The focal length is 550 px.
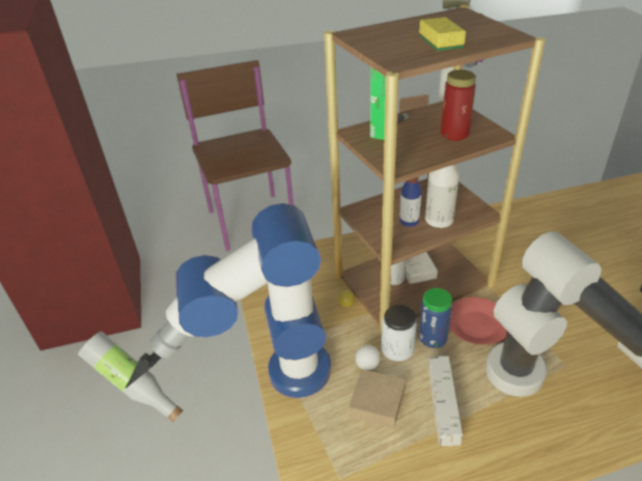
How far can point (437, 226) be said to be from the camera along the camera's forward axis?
1.288 m

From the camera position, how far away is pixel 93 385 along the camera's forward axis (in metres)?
2.404

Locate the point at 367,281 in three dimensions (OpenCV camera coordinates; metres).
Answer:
(0.126, 0.110, 1.469)

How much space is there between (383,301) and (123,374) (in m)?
0.563

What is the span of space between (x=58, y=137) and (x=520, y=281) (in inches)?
63.57

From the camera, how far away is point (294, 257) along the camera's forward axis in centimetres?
97.3

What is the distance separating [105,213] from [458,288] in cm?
158.0

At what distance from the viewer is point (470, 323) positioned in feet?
4.409

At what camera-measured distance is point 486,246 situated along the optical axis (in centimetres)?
157.4

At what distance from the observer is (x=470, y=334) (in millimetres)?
1318

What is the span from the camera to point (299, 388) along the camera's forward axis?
1.196 m

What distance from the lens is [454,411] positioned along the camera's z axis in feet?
3.672

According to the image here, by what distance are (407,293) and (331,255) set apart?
10.52 inches

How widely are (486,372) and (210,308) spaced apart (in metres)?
0.637

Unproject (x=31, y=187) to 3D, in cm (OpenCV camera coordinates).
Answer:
(-103.9, -19.3, 208.0)

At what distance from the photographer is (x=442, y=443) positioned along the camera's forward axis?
109.8 cm

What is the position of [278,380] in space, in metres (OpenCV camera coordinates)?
(-0.091, 0.307, 1.214)
